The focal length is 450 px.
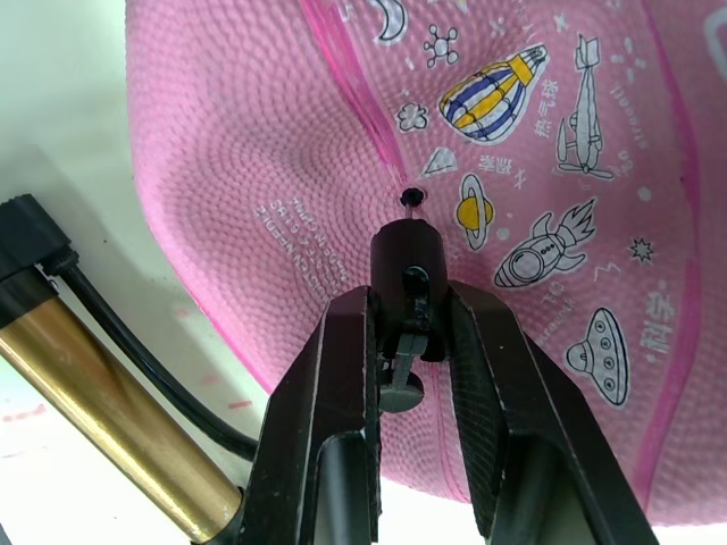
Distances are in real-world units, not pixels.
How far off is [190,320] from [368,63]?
6.47 inches

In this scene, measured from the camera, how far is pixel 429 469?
0.368 feet

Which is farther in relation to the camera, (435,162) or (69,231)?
(69,231)

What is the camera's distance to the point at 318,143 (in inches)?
3.81

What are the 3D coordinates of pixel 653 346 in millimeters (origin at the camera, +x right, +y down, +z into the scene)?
(53, 14, 81)

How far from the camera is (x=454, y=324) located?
0.090 metres

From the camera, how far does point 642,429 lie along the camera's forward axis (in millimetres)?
84

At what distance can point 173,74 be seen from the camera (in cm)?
9.0

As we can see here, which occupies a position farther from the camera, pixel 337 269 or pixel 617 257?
pixel 337 269

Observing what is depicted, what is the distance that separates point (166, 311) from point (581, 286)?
0.593 ft

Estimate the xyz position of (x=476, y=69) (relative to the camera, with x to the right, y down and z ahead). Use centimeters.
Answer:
(2.1, -3.8, 8.4)

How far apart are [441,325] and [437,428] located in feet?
0.108

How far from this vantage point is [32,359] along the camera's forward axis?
0.173m

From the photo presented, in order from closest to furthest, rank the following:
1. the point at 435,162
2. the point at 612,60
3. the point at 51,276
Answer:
the point at 612,60
the point at 435,162
the point at 51,276

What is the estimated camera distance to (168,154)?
9.7cm

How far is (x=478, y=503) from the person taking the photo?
7.2 centimetres

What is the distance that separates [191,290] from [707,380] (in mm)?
108

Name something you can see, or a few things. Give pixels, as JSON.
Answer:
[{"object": "needle", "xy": [409, 203]}]
